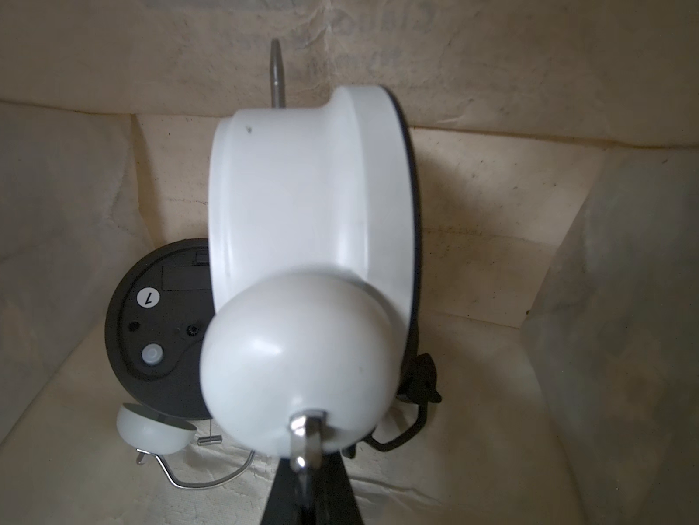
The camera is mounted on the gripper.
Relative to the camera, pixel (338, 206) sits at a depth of 7.7 cm.
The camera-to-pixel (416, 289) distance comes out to 7.9 cm.
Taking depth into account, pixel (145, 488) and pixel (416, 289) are 26.5 cm apart.
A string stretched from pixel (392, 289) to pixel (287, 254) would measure 2.8 cm.
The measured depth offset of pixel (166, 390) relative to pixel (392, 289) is 9.4 cm.
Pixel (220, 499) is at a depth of 20.2 cm.
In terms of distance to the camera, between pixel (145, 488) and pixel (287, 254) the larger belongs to pixel (145, 488).
